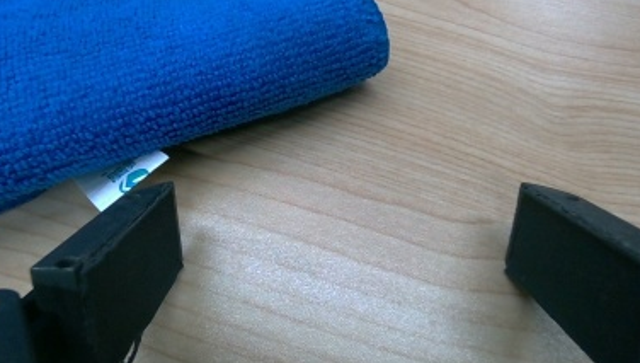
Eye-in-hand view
What's the depth of the blue cloth located at (x=138, y=74) in this frame, in centimeters? -> 8.7 cm
What's the distance to the white label located at (x=123, y=179) from the camera position, in centimeters? -> 9.1 cm
Which is closer to the camera if you compare the point at (x=605, y=135) and the point at (x=38, y=31)? -> The point at (x=38, y=31)
Need to know if the point at (x=68, y=232) is further from the camera than the point at (x=165, y=205). -> Yep
How far into the scene is the point at (x=533, y=157), counting from the camera, in centimeters? -> 11.6 cm
distance from camera to the point at (x=114, y=16), in centimeters? -> 9.5 cm
